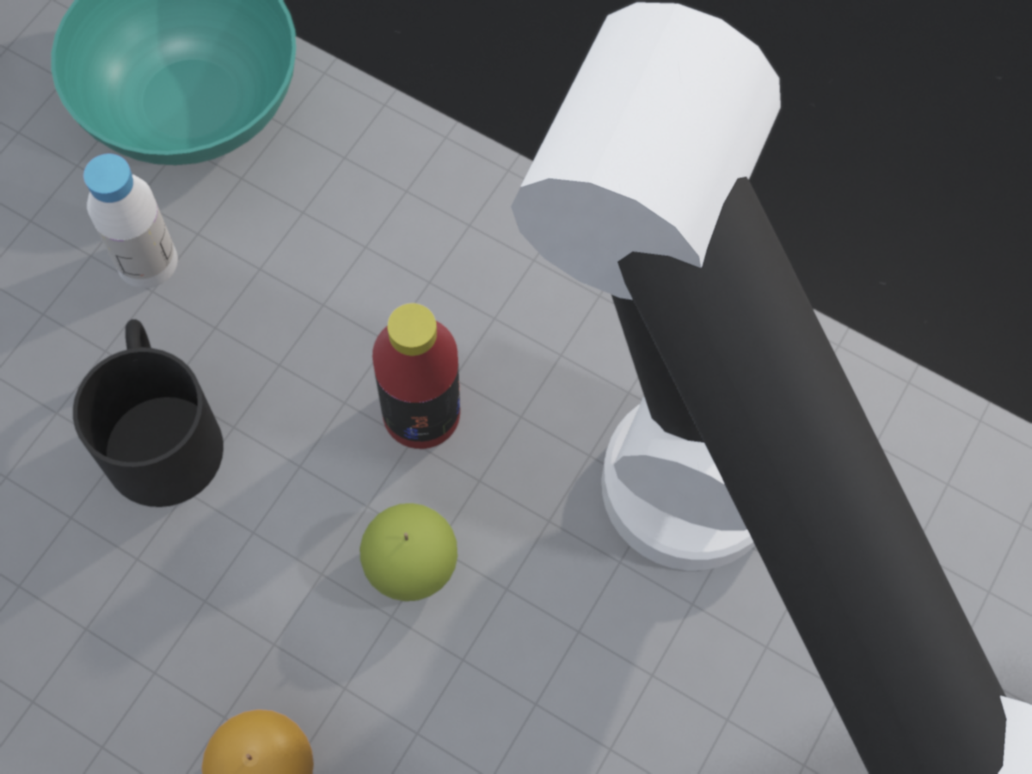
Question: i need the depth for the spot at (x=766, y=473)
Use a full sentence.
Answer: The z-distance from the camera to the spot at (x=766, y=473) is 0.64 metres.

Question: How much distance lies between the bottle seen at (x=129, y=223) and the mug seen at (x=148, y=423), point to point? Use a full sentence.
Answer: The straight-line distance between the bottle seen at (x=129, y=223) and the mug seen at (x=148, y=423) is 0.14 metres.

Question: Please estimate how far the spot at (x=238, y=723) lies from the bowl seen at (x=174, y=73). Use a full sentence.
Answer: Going straight from the spot at (x=238, y=723) to the bowl seen at (x=174, y=73) covers 0.52 metres.

